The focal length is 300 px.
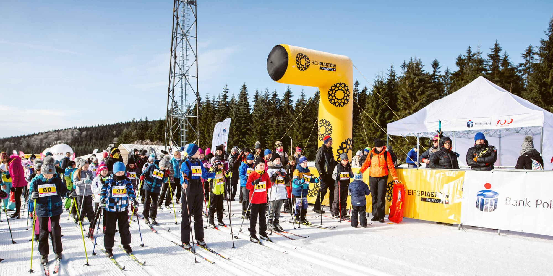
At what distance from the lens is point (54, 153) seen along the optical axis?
88.9 feet

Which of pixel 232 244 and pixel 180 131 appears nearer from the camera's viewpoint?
pixel 232 244

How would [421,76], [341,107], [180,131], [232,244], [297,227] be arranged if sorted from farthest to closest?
[421,76], [180,131], [341,107], [297,227], [232,244]

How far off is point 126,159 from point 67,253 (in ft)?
128

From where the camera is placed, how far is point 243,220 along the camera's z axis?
19.3 ft

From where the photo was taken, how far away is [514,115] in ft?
31.9

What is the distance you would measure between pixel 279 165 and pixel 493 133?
44.2ft

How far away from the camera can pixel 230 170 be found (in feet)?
27.7

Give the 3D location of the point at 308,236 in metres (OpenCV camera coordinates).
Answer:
(0.64, 1.95, 6.02)

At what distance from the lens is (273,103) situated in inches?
1938

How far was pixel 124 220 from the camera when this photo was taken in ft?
16.1

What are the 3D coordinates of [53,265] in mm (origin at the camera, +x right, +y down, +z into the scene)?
(-3274, 1874, 4473)

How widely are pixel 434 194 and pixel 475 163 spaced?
115cm

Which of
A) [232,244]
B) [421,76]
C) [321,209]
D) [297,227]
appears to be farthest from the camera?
[421,76]

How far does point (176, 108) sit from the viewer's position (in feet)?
70.0

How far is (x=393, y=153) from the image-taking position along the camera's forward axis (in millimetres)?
8344

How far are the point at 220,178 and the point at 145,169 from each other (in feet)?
6.12

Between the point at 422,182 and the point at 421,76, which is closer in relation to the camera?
the point at 422,182

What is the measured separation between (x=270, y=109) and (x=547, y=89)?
1320 inches

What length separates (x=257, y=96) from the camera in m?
54.8

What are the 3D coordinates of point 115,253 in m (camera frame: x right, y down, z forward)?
(-2.64, 1.89, 4.98)

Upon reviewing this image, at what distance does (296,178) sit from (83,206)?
4.81m

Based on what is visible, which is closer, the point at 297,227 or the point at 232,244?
the point at 232,244
